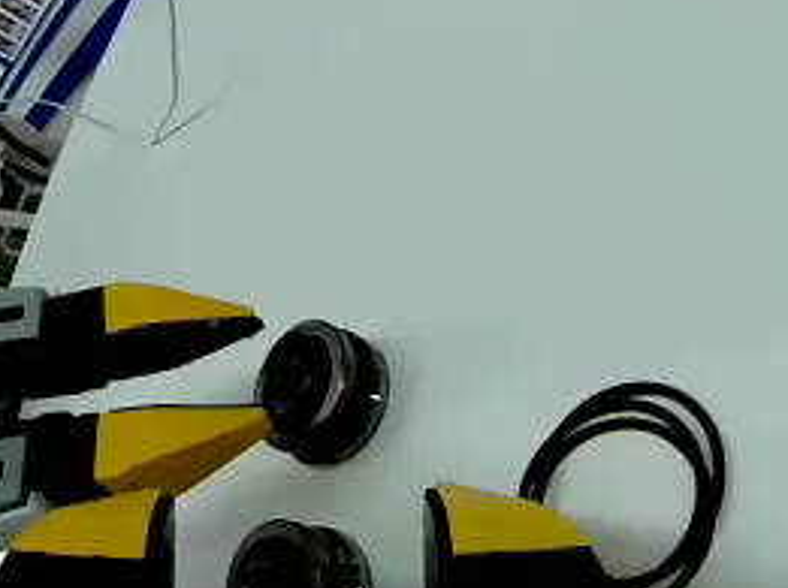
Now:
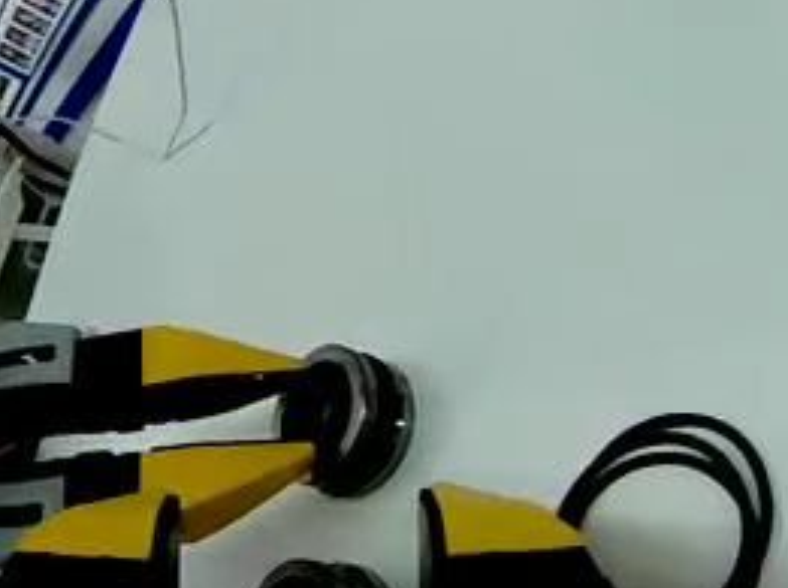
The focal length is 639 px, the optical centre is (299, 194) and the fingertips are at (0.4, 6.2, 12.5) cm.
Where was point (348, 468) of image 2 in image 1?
[323, 436]
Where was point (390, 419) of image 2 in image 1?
[366, 392]
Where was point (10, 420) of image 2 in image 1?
out of view
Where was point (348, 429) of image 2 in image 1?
[325, 401]
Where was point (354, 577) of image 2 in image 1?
[333, 540]
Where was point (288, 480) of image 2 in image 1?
[254, 439]
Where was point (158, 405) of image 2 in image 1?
[119, 360]
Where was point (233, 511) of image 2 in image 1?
[202, 469]
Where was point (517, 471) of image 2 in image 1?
[489, 442]
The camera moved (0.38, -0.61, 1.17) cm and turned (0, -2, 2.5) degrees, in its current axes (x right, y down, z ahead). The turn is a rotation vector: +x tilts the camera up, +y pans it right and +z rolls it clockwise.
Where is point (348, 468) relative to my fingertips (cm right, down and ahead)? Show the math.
Same point in image 1: (323, 436)
Lens distortion: too large to triangulate
Depth ~ 16.4 cm
Right of the camera ~ 1.4 cm
Down from the camera ~ 7.6 cm
Offset = (right, down, depth) - fingertips = (1.4, 7.6, 16.4) - (0.4, 6.2, 12.5) = (1.0, 1.4, 3.9) cm
Between the fingers? no
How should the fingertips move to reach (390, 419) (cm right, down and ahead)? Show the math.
Same point in image 1: (366, 392)
Lens distortion: too large to triangulate
Depth ~ 16.5 cm
Right of the camera ~ 2.5 cm
Down from the camera ~ 6.1 cm
Offset = (right, down, depth) - fingertips = (2.5, 6.1, 16.5) - (0.4, 6.2, 12.5) = (2.1, -0.1, 4.0) cm
Between the fingers? no
